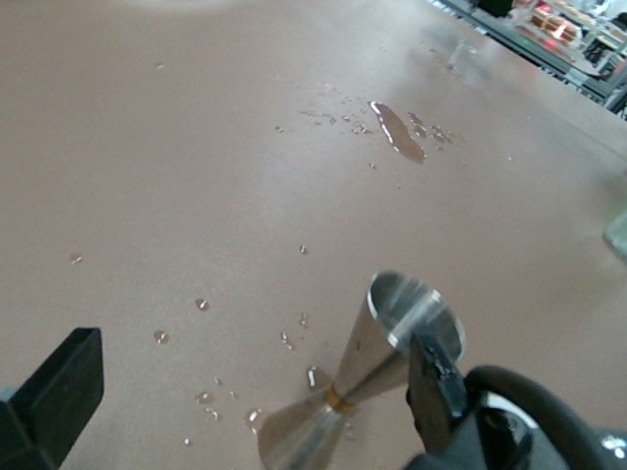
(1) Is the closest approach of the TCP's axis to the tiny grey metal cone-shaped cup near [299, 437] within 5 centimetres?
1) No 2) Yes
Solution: 1
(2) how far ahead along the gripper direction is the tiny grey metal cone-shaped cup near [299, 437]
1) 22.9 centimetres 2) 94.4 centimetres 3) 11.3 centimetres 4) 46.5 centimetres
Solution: 3
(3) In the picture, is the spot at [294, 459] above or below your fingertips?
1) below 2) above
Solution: 1
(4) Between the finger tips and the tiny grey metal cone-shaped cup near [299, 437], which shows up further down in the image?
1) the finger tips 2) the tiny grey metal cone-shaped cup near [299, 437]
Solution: 2
